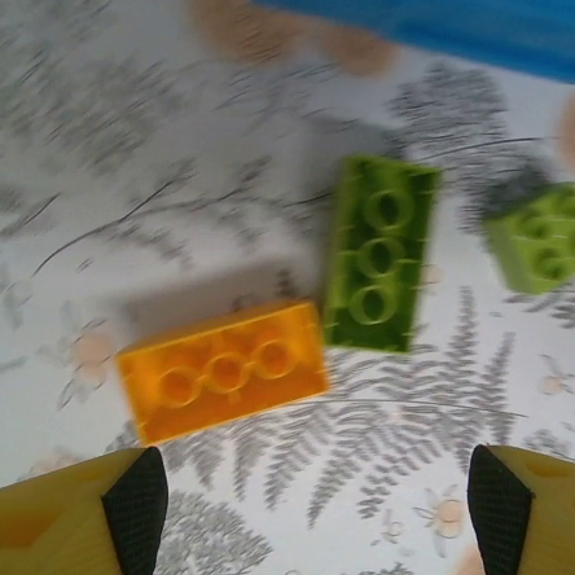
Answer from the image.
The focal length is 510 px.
If the two vertical halves of the frame changed places, would the part of the blue bin @ (560, 26) be found to the left of the centre line?
yes

After turning this image 90 degrees to the right, is the blue bin @ (560, 26) in the top or bottom half?
bottom

